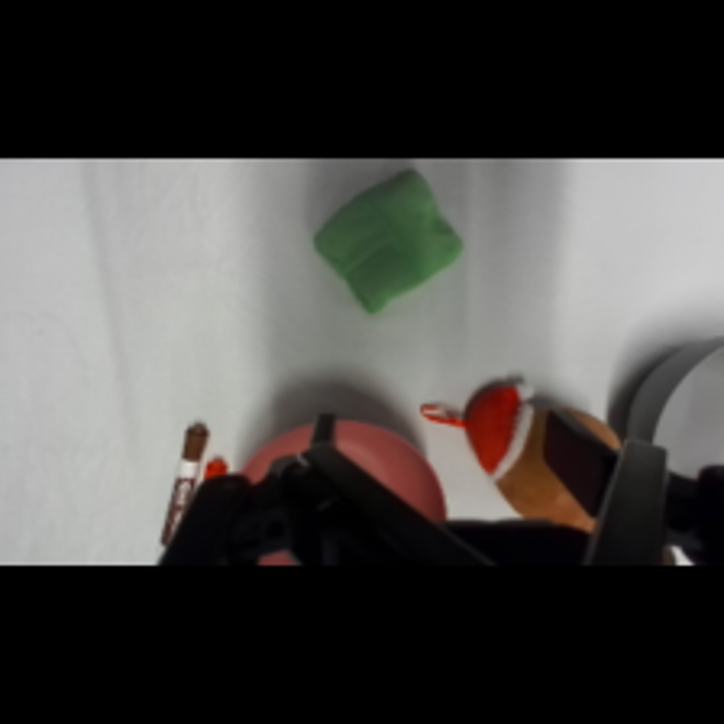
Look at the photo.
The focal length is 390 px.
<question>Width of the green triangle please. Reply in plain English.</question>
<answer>The breadth of the green triangle is about 9.6 cm.</answer>
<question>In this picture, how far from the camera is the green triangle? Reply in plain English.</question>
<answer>From where the picture was taken, the green triangle is about 28.5 cm away.</answer>
